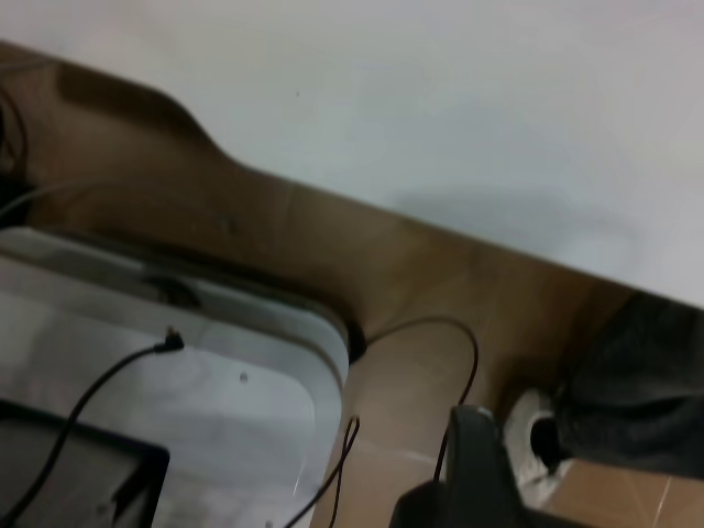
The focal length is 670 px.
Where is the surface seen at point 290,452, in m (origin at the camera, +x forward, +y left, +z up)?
(0.633, 0.052, -0.173)

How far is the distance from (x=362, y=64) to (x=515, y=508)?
32.5cm

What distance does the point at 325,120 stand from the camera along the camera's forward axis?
0.387 m

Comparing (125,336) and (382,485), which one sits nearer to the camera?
(125,336)

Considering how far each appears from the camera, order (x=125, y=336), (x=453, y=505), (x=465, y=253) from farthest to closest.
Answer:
(x=465, y=253) > (x=125, y=336) > (x=453, y=505)

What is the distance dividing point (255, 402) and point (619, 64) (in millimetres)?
419

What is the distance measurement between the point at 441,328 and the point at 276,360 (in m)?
0.407

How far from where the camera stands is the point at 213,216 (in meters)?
0.979

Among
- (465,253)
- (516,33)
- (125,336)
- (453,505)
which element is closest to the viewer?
(453,505)

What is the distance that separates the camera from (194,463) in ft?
2.094

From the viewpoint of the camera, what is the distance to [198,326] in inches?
24.70

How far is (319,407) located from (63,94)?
2.086 feet

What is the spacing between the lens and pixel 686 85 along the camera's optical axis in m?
0.373

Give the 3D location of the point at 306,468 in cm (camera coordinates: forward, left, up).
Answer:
(63.7, 3.8, -18.9)

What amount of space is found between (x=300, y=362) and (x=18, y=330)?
0.845 feet

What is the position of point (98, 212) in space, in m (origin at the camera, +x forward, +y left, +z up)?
(0.994, 0.365, 0.084)

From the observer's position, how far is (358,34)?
378 mm

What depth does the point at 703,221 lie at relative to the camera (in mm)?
385

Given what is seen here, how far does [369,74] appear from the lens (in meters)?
0.381

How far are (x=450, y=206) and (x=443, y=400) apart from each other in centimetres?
65.9

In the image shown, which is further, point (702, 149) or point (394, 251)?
point (394, 251)

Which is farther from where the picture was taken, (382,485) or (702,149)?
(382,485)

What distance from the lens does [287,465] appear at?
2.083 ft
